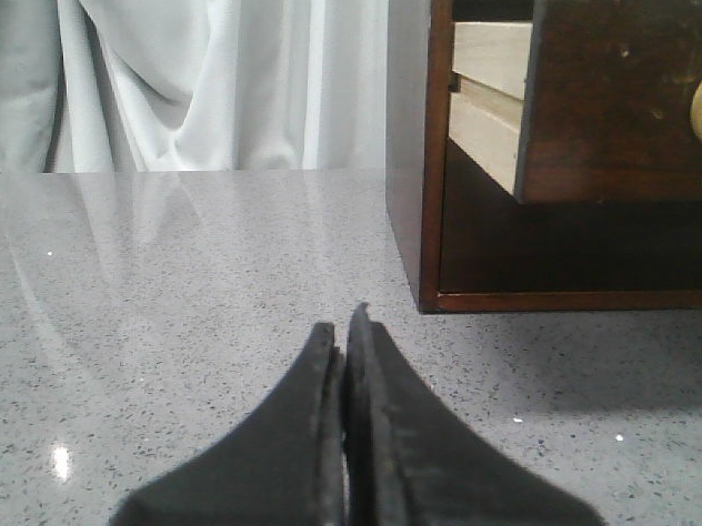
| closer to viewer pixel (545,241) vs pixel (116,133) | Pixel (545,241) |
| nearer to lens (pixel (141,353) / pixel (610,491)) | Pixel (610,491) |
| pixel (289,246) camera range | 0.47m |
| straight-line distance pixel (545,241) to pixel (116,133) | 0.60m |
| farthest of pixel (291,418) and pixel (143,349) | Pixel (143,349) |
